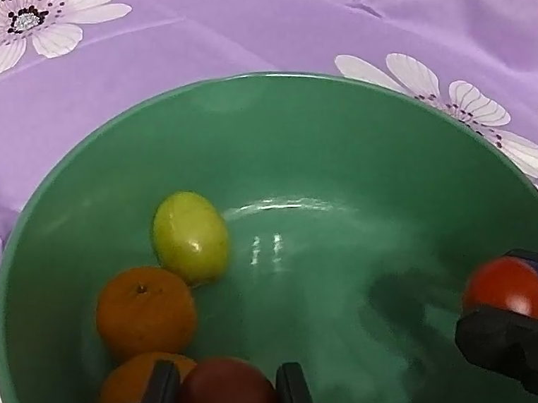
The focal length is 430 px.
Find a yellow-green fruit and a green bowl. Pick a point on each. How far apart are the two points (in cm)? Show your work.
Yellow-green fruit: at (190, 230), depth: about 19.5 cm
Green bowl: at (363, 208), depth: about 22.2 cm
Offset in the image plane: about 8.9 cm
Depth offset = 22.2 - 19.5 = 2.7 cm
Distance = sqrt(offset in the image plane^2 + depth offset^2) = sqrt(8.9^2 + 2.7^2) = 9.3 cm
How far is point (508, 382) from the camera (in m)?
0.146
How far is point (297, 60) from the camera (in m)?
0.359
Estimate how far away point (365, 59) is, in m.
0.381
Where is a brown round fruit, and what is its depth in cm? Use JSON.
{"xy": [225, 402], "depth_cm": 10.4}
